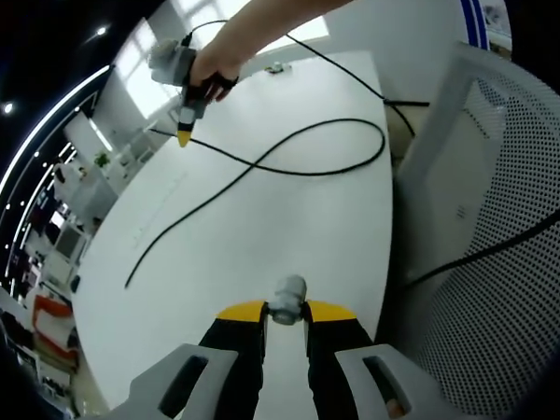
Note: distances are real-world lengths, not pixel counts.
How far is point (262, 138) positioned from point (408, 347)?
0.536 meters

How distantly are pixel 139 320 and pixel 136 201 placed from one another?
52.1 cm

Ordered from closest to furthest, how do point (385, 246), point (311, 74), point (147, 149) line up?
point (385, 246)
point (311, 74)
point (147, 149)

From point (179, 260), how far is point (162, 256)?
0.211 ft

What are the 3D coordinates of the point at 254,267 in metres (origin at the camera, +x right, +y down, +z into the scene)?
(-0.036, 0.081, 0.269)

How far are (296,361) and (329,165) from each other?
314 millimetres

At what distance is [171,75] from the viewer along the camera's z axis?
207 mm

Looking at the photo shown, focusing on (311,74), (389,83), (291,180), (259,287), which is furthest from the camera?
(389,83)

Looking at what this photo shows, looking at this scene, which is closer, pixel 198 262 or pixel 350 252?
pixel 350 252

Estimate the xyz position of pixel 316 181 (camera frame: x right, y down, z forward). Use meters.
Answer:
(0.063, -0.049, 0.333)

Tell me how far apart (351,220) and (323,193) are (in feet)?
0.233

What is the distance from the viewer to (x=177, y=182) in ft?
1.797

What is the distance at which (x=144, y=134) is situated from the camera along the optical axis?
2.081m

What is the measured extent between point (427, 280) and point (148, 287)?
1.530 ft

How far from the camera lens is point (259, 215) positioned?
33.1 cm

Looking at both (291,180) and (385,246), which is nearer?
(385,246)

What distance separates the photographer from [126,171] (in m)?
2.249

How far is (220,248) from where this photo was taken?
314mm

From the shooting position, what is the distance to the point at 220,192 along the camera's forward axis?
414mm

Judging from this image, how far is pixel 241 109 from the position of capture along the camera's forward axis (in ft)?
2.630

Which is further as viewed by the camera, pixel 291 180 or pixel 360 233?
pixel 291 180

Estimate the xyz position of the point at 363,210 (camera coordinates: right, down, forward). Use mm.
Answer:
(118, 0, 262)

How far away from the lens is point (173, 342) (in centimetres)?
22.5
